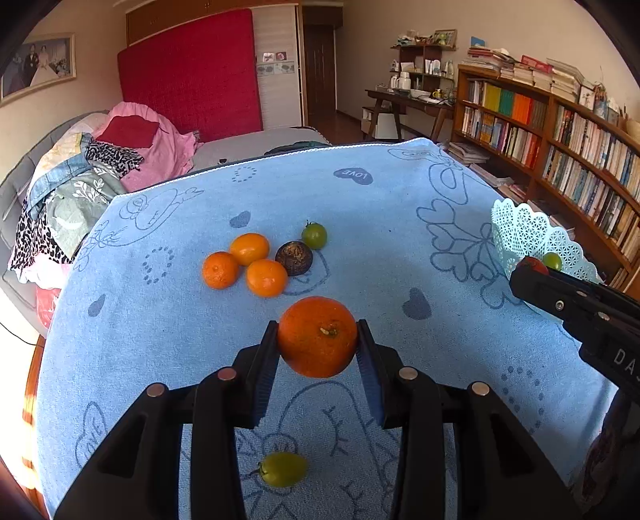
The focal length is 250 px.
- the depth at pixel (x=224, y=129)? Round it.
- Around 2.54 m.
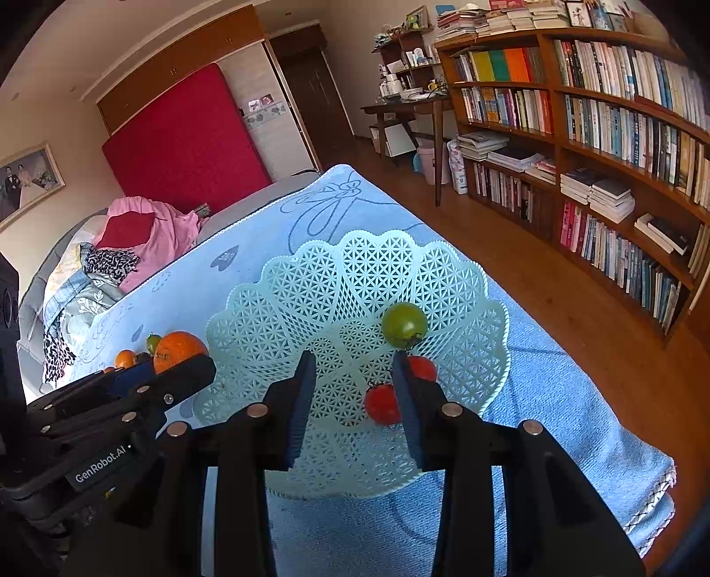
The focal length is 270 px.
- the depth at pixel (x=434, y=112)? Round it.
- Around 1.41 m.
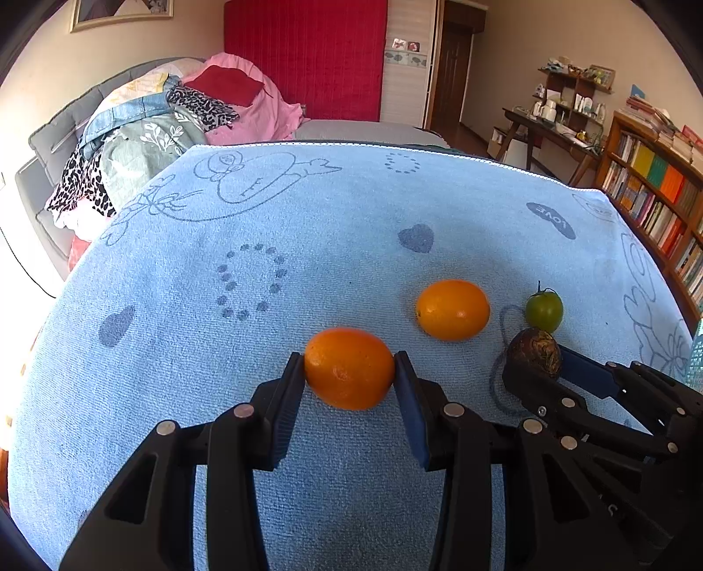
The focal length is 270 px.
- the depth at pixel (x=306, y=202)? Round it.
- Around 0.23 m.
